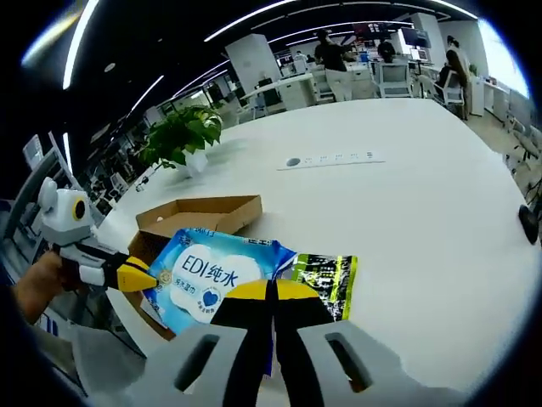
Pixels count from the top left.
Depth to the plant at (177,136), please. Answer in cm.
57.3 centimetres
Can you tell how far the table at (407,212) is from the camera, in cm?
24.8 centimetres
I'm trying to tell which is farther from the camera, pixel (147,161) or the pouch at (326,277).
pixel (147,161)
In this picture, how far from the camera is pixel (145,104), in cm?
442.7 centimetres
